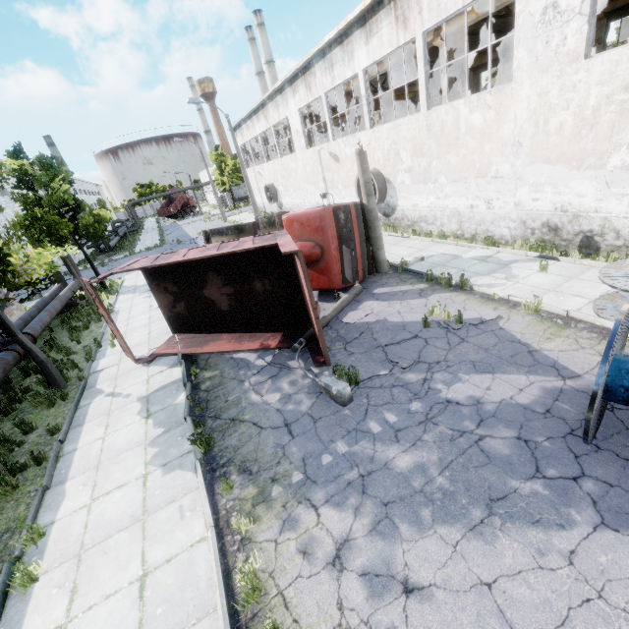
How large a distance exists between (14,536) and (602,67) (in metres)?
16.8

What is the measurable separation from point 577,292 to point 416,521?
7763mm

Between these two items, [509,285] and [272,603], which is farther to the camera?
[509,285]

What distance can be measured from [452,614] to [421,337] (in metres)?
5.64

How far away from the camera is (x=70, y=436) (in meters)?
7.98

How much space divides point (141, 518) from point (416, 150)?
16327 mm

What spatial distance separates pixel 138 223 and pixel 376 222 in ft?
179

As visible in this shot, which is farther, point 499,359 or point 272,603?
point 499,359

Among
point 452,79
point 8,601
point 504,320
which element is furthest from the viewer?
point 452,79

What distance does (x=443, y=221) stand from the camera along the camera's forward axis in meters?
14.8

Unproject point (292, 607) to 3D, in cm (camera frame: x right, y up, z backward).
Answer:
(-27, -361, -387)

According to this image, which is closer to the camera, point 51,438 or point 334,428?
point 334,428

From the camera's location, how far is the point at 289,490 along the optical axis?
17.3 ft

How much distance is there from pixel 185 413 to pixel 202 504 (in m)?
2.62

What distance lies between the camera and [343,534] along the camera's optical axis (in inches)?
176

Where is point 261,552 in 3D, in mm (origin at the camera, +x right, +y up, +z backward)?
(-754, -3416, -4508)

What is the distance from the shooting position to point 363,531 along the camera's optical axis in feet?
14.6

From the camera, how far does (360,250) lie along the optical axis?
460 inches

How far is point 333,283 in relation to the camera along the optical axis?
11.0 metres

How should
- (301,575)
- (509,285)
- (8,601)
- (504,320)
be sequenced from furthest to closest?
1. (509,285)
2. (504,320)
3. (8,601)
4. (301,575)

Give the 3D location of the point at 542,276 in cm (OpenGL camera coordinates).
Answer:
(696, 116, -962)

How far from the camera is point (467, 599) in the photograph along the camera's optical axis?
3574 mm

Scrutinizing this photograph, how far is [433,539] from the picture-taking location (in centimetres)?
417
